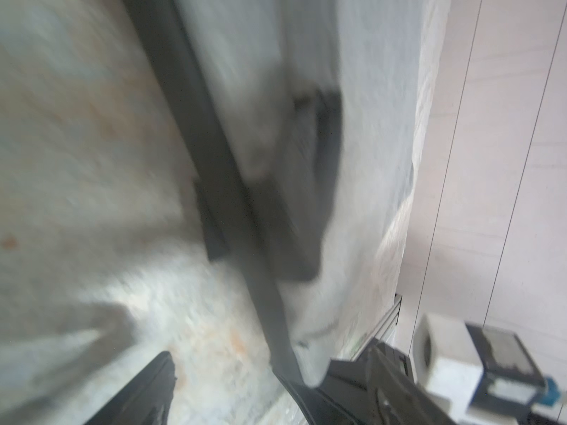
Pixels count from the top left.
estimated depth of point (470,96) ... 0.53m
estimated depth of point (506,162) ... 0.50m
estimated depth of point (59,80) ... 0.07m
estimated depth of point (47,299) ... 0.07m
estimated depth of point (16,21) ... 0.06m
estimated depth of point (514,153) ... 0.50m
